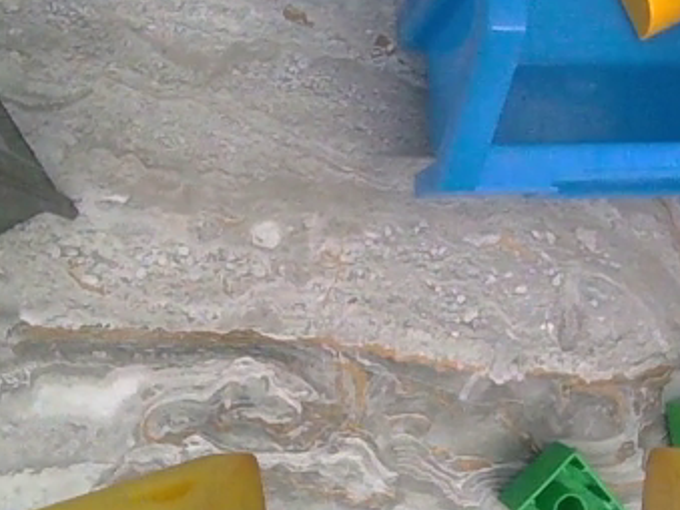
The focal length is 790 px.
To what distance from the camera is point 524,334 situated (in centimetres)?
30.4

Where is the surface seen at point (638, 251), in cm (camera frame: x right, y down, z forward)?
(12.2, -0.1, 31.0)

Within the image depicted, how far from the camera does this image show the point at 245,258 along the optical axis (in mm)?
291

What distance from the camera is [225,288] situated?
29.0 cm

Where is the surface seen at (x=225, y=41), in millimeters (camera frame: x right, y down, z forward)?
(-41, -78, 291)

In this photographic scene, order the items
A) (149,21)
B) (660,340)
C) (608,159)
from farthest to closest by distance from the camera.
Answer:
(660,340) → (149,21) → (608,159)

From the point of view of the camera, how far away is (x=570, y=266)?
306 mm

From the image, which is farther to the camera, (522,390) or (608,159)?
(522,390)

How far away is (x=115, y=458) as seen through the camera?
0.934ft

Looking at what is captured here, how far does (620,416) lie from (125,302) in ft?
0.635

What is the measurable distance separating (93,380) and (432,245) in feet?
0.421

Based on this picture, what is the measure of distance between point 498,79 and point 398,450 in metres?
0.153

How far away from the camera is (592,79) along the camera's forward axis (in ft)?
1.003

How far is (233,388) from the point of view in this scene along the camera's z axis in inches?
11.41

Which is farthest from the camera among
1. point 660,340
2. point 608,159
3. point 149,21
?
point 660,340

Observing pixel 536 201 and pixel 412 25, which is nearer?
pixel 412 25

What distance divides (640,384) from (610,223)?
6.6cm

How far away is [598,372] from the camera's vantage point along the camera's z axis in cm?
30.7

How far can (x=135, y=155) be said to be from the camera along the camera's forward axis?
286 mm

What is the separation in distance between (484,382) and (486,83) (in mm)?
137

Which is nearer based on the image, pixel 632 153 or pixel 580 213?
pixel 632 153

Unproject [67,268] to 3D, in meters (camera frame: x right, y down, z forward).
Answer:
(-0.092, 0.004, 0.283)

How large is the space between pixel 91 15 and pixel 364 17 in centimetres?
9.8
